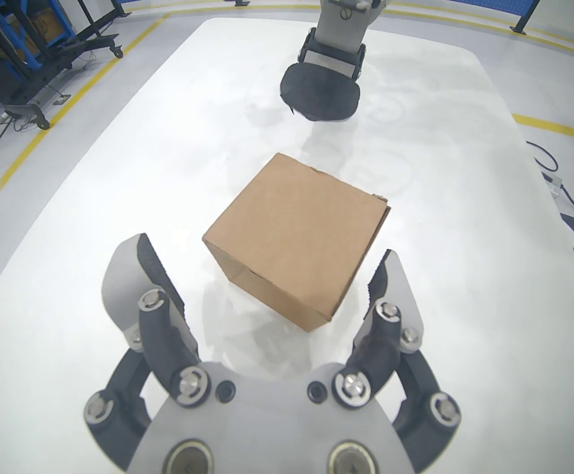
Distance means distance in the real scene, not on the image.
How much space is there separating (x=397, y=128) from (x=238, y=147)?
21.4 cm

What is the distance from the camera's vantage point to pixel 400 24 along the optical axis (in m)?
1.850

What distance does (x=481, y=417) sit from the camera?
0.454ft

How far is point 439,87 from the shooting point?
1.081 feet

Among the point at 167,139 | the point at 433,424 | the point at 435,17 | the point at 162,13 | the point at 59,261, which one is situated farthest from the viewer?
the point at 162,13

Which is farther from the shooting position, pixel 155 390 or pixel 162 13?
pixel 162 13

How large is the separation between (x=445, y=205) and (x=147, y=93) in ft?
1.461

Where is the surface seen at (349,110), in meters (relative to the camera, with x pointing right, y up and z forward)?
(0.066, 0.114, 0.184)

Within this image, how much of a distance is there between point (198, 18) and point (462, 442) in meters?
3.264

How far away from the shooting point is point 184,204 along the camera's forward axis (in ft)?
0.748

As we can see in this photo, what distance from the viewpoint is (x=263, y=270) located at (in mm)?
111

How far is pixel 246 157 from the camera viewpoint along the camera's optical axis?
258 millimetres

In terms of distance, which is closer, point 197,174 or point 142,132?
point 197,174

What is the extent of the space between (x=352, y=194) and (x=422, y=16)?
328.6 cm

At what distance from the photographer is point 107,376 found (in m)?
0.156

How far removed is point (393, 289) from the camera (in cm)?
9.2

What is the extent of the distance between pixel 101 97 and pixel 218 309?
209.2 cm

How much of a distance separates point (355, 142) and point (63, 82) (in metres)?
2.662

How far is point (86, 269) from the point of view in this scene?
0.644 feet

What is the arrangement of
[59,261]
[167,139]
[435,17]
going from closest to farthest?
[59,261] → [167,139] → [435,17]

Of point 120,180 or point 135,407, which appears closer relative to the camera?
point 135,407

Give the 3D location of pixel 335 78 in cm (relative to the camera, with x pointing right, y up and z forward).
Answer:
(5.2, 14.0, 17.9)

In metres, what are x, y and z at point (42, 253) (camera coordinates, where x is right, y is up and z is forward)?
(-0.238, -0.013, 0.204)
